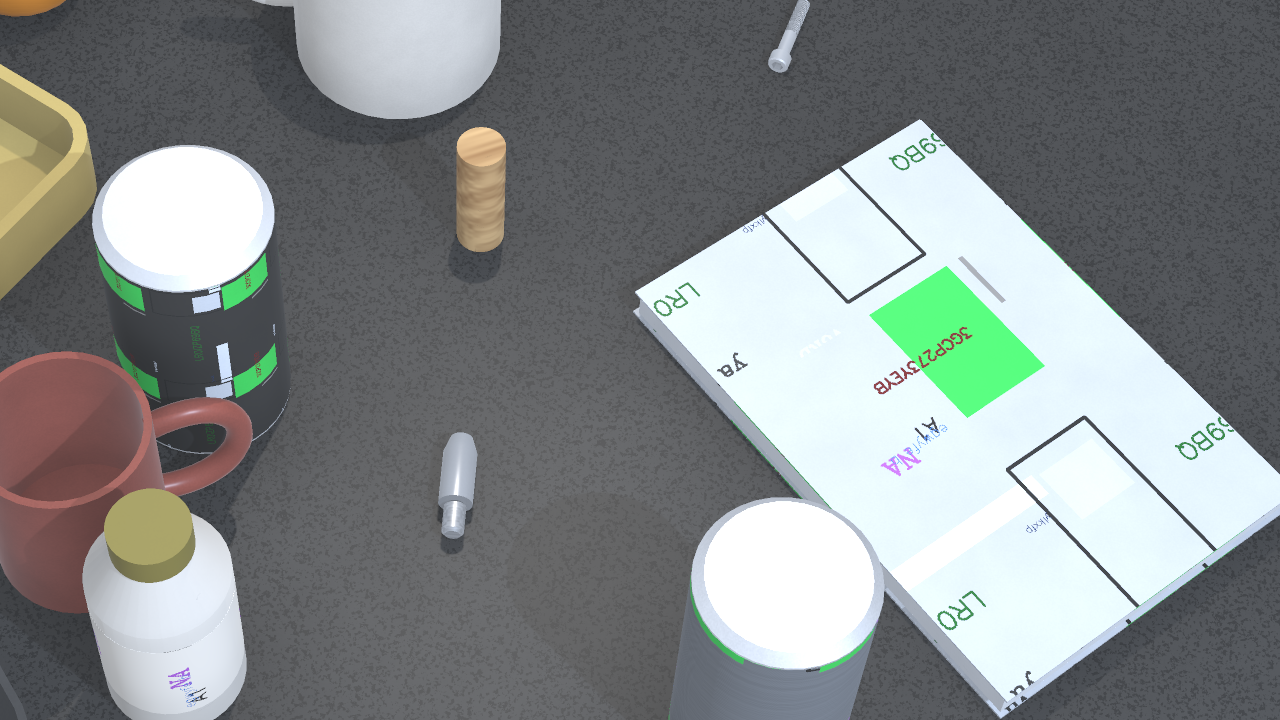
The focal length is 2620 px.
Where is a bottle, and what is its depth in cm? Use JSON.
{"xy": [165, 610], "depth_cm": 90.8}
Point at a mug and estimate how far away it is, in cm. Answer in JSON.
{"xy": [80, 451], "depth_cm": 102.3}
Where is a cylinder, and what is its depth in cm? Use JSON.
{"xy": [480, 189], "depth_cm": 106.5}
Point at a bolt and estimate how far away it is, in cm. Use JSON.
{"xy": [788, 39], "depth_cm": 116.6}
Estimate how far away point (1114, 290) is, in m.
1.111
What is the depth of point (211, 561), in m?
0.919
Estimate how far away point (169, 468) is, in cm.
103.7
